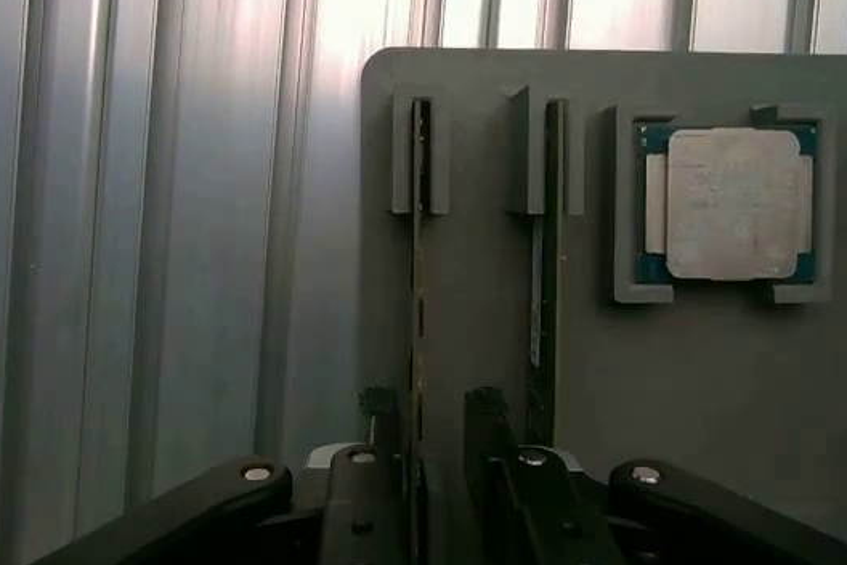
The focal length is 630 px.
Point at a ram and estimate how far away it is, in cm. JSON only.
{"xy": [419, 278], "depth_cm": 17.8}
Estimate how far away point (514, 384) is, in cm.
19.1
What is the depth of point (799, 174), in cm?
18.0
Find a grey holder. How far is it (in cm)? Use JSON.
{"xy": [679, 374], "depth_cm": 19.3}
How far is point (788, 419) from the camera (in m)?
0.194
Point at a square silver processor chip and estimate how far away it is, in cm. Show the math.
Position in the image: (725, 203)
Endpoints: (739, 127), (739, 280)
Size in the image = 280 - 127 = 153 px
Real size ~ 4.4 cm
Distance from the camera = focal length * real size / size in the image = 630 * 4.4 / 153 = 18.1 cm
